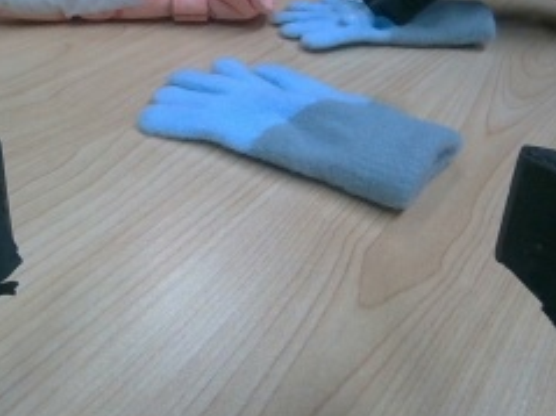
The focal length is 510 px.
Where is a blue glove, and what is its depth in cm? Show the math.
Pixel: (331, 22)
Edges: (278, 23), (491, 17)
Span in the image = √((491 - 278)² + (23 - 17)²) = 213 px
Physical span ≈ 13.1 cm
Distance = focal length × physical span / span in the image = 510 × 13.1 / 213 = 31.4 cm
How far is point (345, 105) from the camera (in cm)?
22.4
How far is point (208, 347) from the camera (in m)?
0.14
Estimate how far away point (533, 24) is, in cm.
35.0
